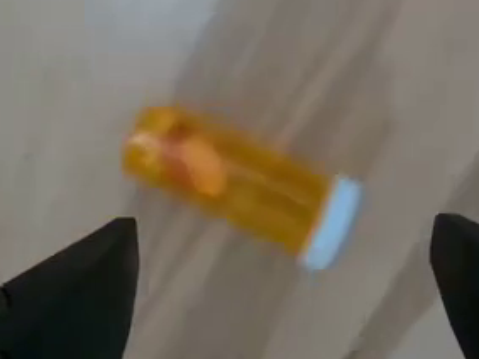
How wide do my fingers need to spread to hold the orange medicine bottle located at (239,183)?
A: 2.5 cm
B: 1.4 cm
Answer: A
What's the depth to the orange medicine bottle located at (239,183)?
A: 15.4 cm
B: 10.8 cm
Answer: A
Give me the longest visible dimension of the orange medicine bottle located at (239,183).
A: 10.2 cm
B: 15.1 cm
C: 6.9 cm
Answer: C
